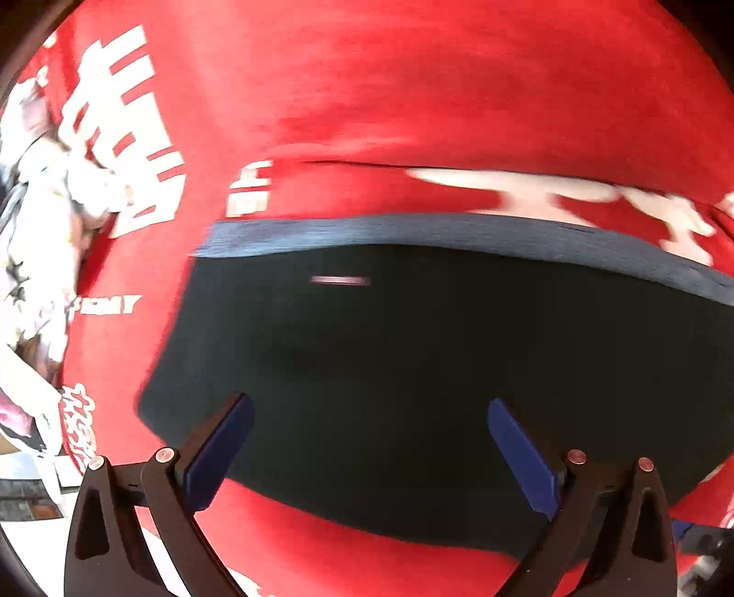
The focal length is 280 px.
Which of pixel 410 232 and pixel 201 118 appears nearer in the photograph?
pixel 410 232

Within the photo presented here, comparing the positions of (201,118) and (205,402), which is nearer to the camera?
(205,402)

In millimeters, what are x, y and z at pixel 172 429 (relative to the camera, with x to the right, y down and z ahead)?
(-148, 89, 162)

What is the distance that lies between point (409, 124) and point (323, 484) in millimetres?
259

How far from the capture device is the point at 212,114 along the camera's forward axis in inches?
8.80

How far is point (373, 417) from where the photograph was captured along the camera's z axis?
14.1cm

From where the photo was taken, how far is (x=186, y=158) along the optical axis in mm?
268

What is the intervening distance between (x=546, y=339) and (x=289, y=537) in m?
0.196

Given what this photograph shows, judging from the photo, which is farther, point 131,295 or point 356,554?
point 131,295

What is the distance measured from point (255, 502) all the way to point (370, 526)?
0.077 metres

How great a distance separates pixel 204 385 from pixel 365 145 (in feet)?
0.731

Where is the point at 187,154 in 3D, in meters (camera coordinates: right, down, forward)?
(-0.231, -0.200, 0.266)

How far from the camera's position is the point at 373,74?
6.49 inches

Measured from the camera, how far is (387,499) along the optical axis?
124mm

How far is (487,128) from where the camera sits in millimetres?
173

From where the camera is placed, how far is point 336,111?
20.2 cm

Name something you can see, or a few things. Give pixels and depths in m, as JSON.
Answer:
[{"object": "dark pants", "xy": [436, 358], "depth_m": 0.145}, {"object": "red blanket", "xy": [413, 92], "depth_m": 0.173}]

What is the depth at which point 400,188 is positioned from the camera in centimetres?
19.4
